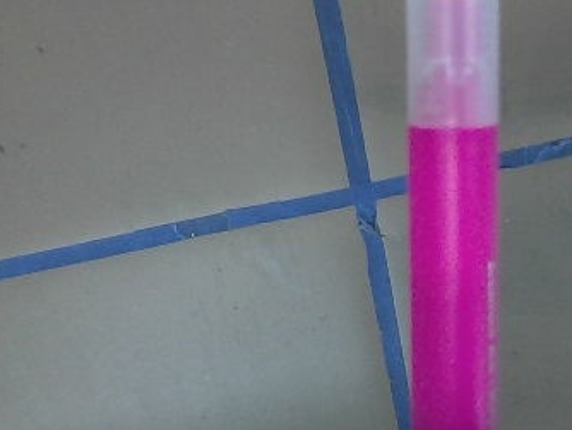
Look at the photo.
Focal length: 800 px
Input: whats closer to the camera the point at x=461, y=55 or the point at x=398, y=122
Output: The point at x=461, y=55 is closer to the camera.
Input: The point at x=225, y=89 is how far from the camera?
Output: Around 329 millimeters.
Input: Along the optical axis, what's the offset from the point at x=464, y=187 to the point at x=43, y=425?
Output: That's about 292 millimeters.
